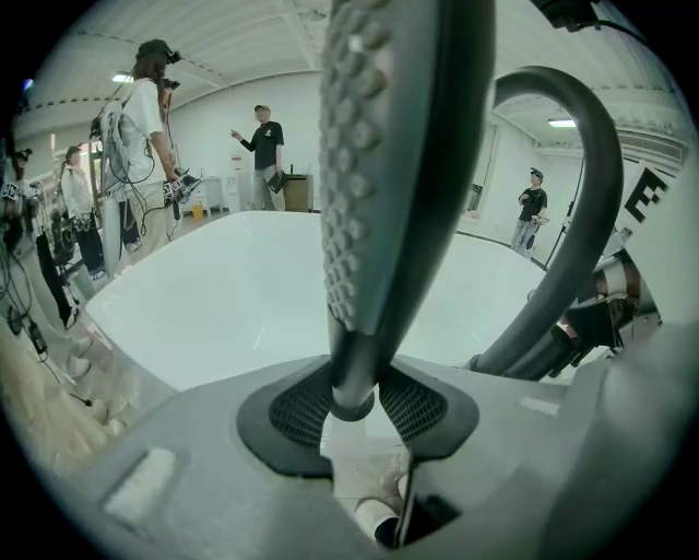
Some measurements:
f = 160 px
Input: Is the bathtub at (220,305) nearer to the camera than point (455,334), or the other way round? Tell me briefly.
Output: The closer one is the bathtub at (220,305).
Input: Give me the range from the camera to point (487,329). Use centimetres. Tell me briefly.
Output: Roughly 66.3 centimetres from the viewpoint.
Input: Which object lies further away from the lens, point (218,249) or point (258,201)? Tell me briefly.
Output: Looks like point (258,201).
